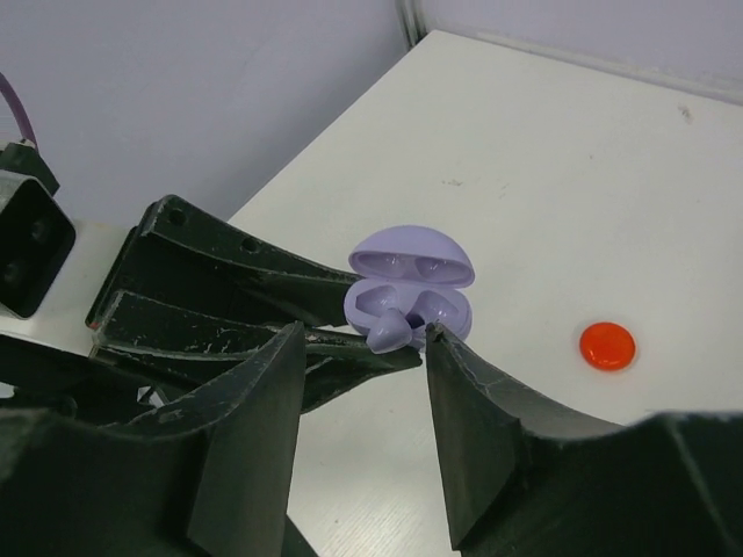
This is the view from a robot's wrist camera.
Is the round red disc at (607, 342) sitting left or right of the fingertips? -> From what I can see, right.
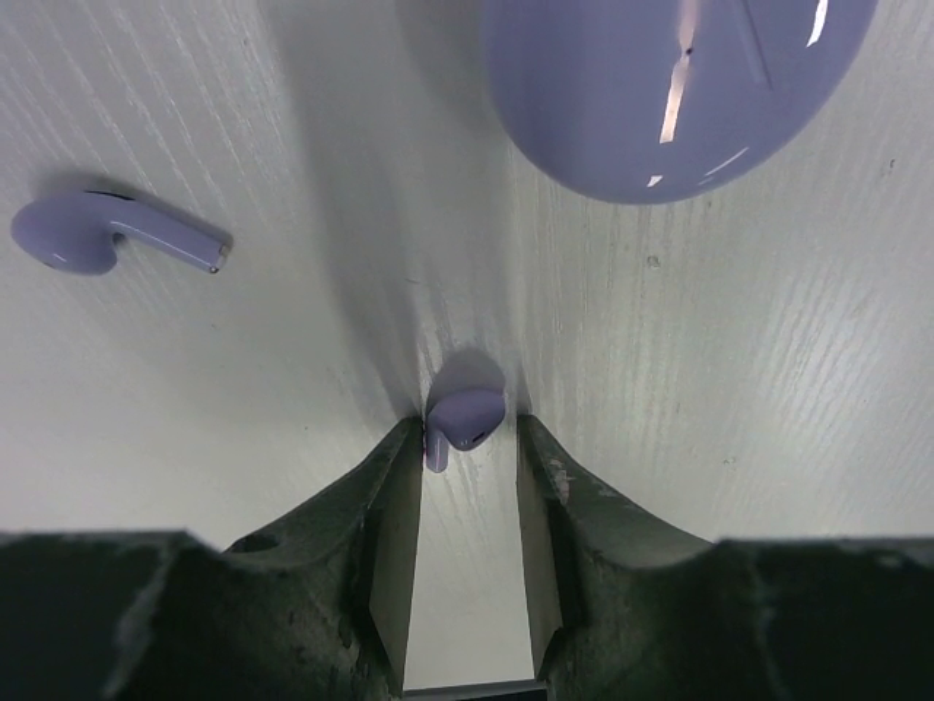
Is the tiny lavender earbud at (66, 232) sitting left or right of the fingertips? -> From what I can see, left.
